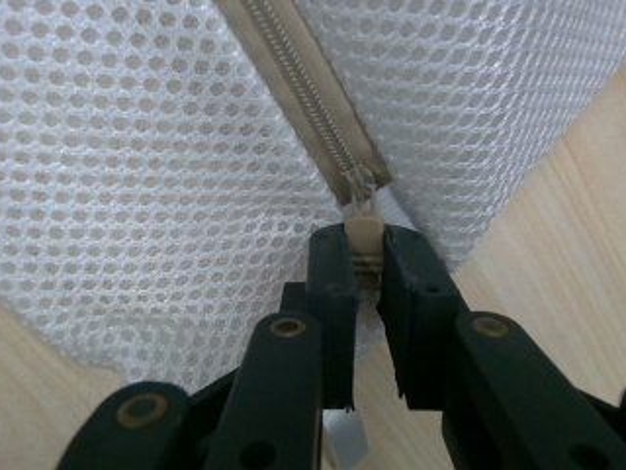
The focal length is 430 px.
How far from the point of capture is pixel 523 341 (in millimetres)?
61

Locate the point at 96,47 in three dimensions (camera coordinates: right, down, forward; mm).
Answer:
(-50, -43, 100)

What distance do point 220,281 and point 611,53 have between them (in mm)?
130

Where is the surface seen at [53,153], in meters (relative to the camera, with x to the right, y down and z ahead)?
(-0.062, -0.019, 0.103)

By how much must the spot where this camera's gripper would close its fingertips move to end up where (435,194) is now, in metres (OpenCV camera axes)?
(0.020, -0.017, 0.002)

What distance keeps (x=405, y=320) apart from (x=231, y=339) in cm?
4.6

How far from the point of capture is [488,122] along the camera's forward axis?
11.8 cm

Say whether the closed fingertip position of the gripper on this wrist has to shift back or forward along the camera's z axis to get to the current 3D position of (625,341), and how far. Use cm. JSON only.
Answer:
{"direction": "forward", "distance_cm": 2.9}

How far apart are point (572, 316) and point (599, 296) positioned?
0.01 m

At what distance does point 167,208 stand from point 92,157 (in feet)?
0.07

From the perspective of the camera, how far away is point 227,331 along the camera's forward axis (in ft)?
0.33

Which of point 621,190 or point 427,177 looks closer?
point 427,177

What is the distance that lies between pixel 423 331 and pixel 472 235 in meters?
0.06

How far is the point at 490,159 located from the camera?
121mm

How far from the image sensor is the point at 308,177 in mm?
99

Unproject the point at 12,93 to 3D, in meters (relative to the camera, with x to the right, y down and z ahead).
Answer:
(-0.068, -0.032, 0.098)

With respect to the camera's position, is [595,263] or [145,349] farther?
[595,263]

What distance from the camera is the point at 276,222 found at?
0.10 metres

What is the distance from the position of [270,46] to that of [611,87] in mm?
113

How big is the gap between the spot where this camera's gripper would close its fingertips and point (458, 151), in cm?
4.2

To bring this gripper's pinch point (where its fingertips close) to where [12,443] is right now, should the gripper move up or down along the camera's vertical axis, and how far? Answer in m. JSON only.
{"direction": "down", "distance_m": 0.045}

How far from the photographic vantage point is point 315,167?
100 millimetres

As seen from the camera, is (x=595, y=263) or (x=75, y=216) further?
(x=595, y=263)

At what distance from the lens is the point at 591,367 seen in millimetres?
138

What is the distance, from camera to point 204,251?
100 mm
